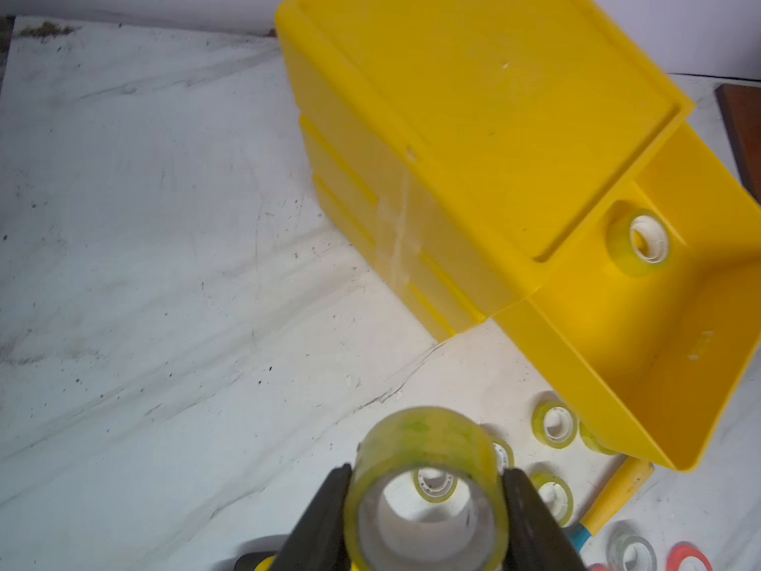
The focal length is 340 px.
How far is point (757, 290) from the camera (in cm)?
24.0
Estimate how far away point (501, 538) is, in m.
0.079
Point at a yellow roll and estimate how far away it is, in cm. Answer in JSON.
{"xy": [417, 559], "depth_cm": 8.8}
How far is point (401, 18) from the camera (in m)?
0.202
